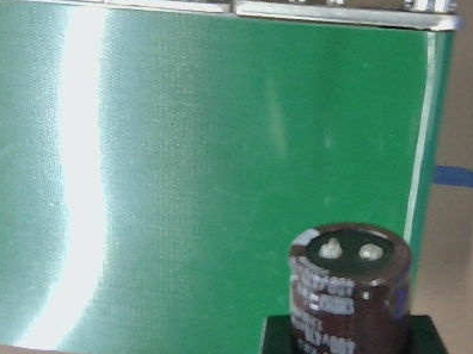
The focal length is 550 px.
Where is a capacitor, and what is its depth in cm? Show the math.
Pixel: (349, 267)
Edge pixels: (293, 327), (407, 327)
Size in pixels = 407 − 293 = 114 px
Actual size ≈ 2.8 cm
Distance = focal length × actual size ÷ size in pixels = 550 × 2.8 ÷ 114 = 13.5 cm
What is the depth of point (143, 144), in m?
0.215
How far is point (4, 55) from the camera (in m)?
0.211
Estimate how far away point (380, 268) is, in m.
0.133
